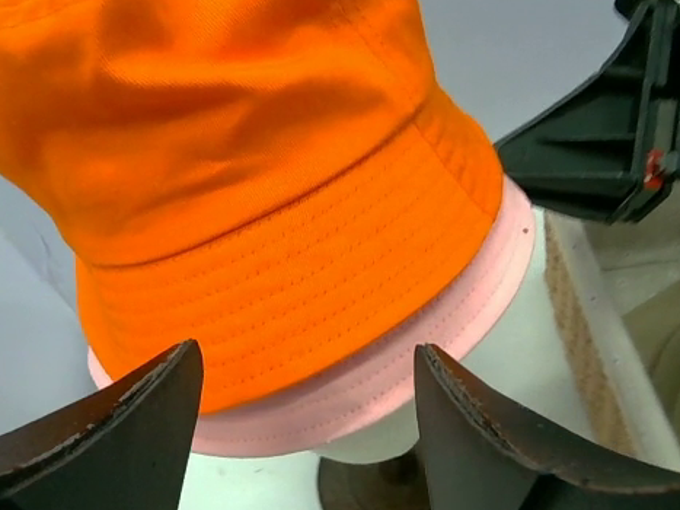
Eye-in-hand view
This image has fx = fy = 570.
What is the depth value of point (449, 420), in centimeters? Approximately 10.5 cm.
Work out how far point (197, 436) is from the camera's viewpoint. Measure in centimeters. Its depth is about 19.2 cm.
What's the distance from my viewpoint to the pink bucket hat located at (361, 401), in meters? That's 0.181 m.
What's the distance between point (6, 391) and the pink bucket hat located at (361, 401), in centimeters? roughly 46.9 cm
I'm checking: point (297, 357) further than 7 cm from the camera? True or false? true
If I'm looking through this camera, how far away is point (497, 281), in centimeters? I'd say 19.7 cm.
